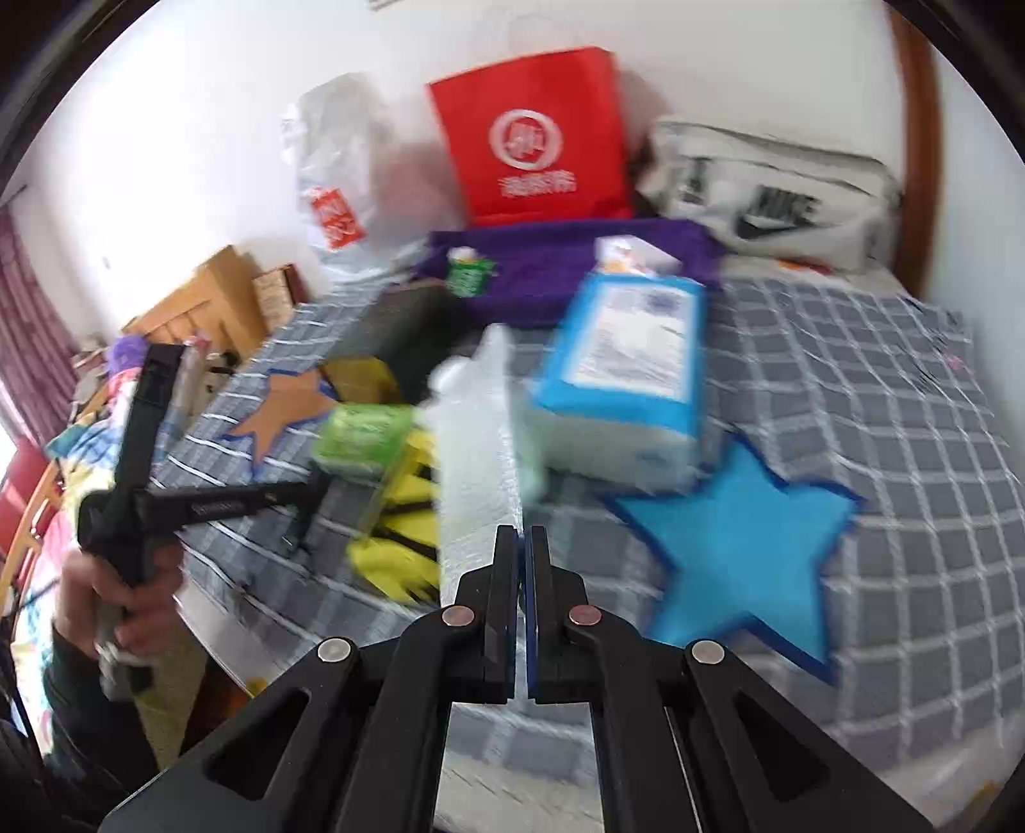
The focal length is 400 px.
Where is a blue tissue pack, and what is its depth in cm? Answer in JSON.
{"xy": [617, 395], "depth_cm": 20.3}
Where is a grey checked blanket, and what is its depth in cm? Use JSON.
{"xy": [859, 391], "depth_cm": 22.3}
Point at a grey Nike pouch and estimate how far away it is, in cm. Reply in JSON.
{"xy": [770, 198], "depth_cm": 33.3}
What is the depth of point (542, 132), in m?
0.381
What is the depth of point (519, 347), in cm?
34.4
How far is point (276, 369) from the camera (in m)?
0.435
